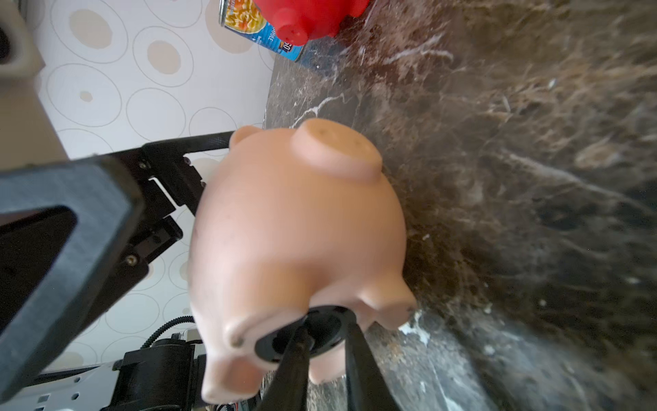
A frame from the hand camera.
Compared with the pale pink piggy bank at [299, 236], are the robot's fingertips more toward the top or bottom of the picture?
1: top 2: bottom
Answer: 2
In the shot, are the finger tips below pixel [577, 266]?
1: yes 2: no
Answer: 1
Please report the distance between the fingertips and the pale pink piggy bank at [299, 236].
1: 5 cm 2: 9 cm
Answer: 1
